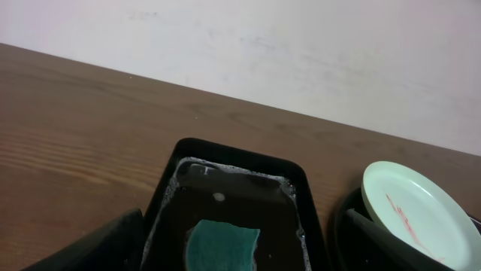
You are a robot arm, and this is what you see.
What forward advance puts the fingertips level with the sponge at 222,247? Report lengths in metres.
Around 0.107 m
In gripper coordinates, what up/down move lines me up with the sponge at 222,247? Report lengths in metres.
0.144 m down
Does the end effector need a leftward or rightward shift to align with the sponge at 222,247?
Left
